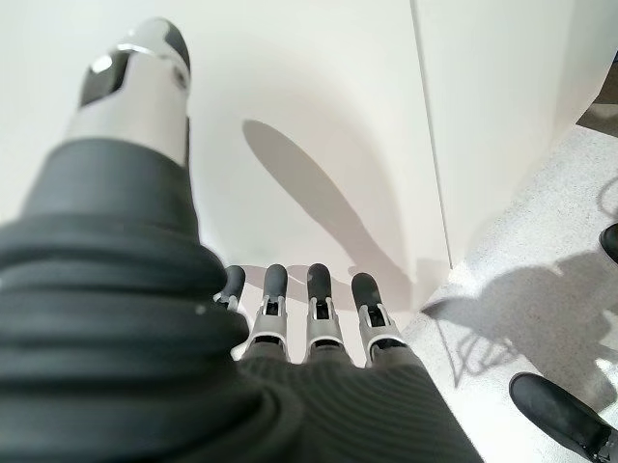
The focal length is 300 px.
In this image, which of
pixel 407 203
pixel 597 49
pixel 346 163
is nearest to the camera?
pixel 346 163

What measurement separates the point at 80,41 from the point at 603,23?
563mm

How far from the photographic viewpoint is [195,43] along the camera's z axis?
0.381ft

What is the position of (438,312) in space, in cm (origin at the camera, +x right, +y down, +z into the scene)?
(28.0, 18.5, 57.4)

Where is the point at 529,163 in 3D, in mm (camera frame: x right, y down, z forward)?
(376, -78, 484)

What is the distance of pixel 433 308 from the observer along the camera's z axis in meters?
0.580

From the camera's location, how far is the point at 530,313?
20.65 inches

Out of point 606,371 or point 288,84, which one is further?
point 606,371

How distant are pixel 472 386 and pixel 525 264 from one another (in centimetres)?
23.2

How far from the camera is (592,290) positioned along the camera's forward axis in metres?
0.506

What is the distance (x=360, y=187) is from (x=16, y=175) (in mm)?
197

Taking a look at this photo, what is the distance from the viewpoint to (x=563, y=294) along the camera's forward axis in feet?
1.701

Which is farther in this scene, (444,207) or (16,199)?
(444,207)

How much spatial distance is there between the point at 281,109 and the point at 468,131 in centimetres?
23.2

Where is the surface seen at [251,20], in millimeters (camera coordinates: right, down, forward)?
(-15, -78, 124)

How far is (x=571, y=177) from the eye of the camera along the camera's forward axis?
0.582 metres

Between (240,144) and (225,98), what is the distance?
23 millimetres

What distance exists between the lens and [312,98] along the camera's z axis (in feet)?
0.535

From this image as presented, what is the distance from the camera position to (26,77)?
0.093 metres

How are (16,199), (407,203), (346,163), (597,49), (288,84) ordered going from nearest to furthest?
(16,199)
(288,84)
(346,163)
(407,203)
(597,49)

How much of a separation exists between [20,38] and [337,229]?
0.204 m

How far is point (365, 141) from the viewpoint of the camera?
8.25 inches

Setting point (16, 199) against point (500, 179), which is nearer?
point (16, 199)
